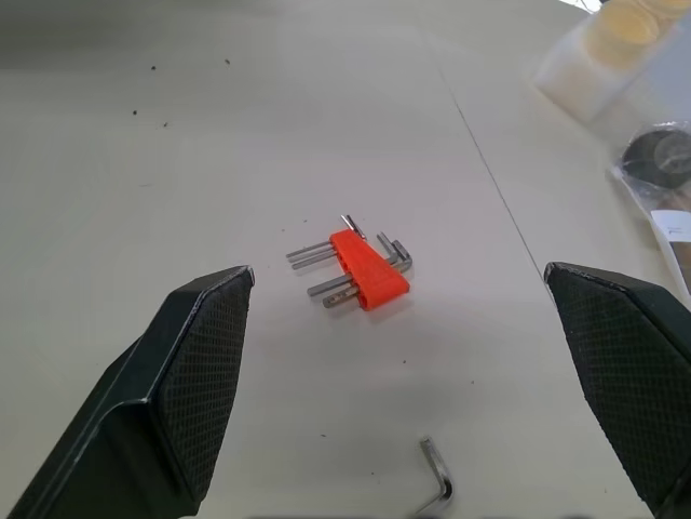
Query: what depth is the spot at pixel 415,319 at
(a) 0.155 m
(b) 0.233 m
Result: b
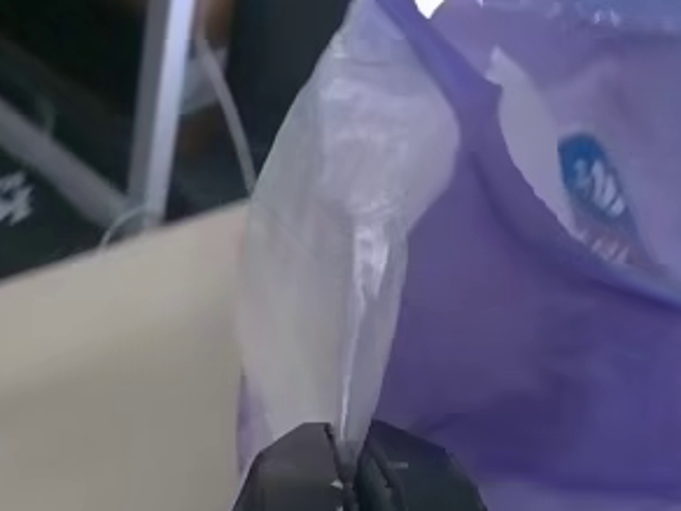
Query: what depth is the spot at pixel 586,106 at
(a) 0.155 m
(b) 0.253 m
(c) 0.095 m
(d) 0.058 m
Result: a
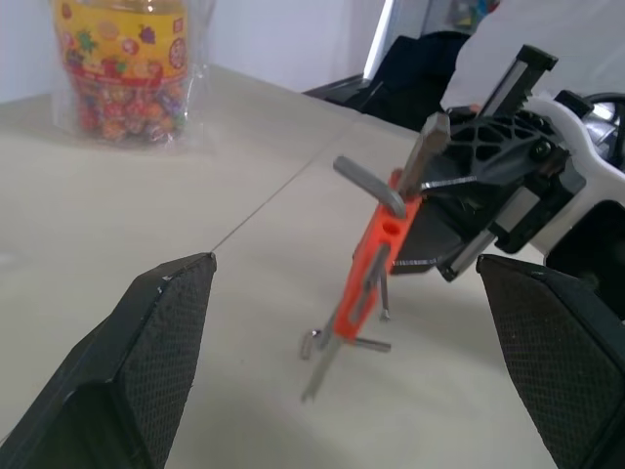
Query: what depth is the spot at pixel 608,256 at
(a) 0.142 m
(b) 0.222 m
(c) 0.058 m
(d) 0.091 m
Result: a
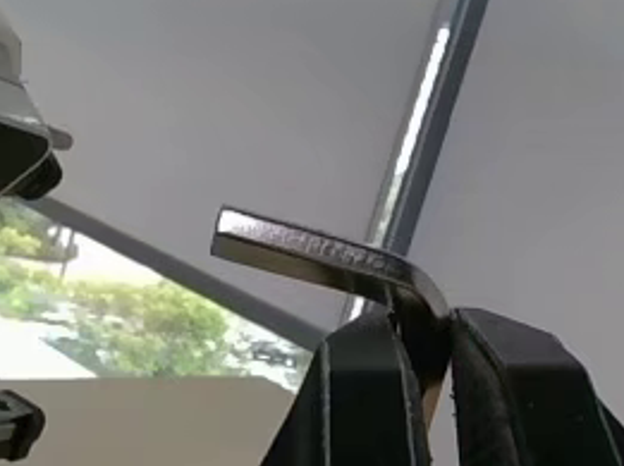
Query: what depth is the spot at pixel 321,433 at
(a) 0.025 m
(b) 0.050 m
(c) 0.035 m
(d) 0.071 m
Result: d
